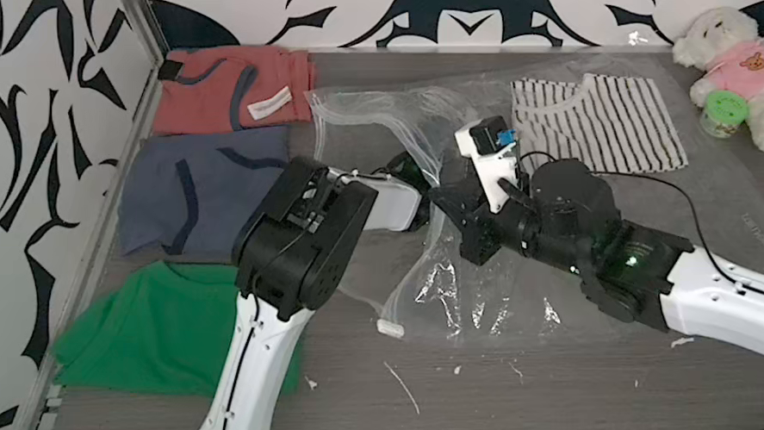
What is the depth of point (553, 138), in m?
1.083
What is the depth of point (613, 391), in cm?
85.0
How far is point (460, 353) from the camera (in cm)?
87.5
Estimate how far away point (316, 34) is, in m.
1.236
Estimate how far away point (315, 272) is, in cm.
58.3
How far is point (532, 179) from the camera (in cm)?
59.3
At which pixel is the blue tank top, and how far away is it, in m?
(184, 196), 0.998 m
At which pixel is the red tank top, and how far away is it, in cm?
(242, 88), 111.7 cm
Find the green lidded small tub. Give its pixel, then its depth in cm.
(723, 115), 107.6 cm
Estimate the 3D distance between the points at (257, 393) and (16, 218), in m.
0.475
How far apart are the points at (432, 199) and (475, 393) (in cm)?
28.7
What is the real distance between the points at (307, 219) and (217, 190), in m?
0.395
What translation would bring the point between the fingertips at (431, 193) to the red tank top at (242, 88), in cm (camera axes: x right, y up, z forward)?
-33.0, 13.7, 36.8
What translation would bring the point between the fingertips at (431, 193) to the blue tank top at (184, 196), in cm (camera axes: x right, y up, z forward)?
-38.1, -3.3, 24.9
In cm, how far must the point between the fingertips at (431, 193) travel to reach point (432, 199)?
0.8
